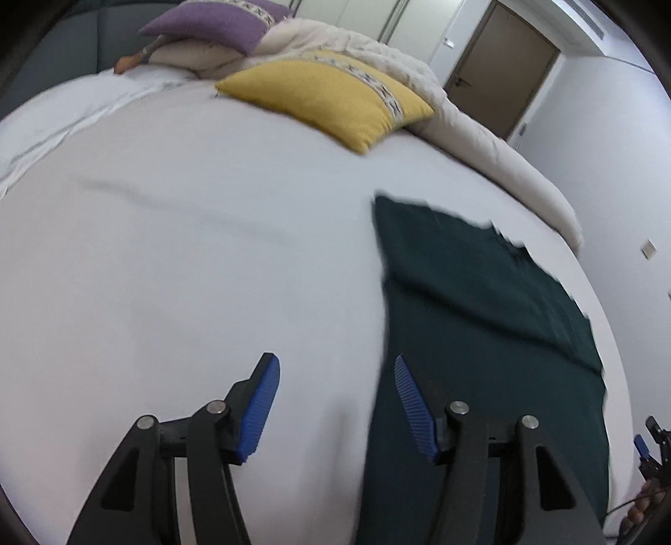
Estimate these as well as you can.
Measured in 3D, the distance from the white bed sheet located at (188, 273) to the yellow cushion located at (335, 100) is 436 mm.
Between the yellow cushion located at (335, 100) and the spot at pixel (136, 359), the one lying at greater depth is the yellow cushion located at (335, 100).
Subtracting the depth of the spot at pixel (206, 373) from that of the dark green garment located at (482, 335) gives 89 mm.
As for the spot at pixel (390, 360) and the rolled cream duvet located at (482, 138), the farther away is the rolled cream duvet located at (482, 138).
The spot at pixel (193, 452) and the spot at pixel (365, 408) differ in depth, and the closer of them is the spot at pixel (193, 452).
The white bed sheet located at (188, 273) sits 168 mm from the camera.
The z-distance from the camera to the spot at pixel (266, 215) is 233 mm.
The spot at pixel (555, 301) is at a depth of 342 mm.
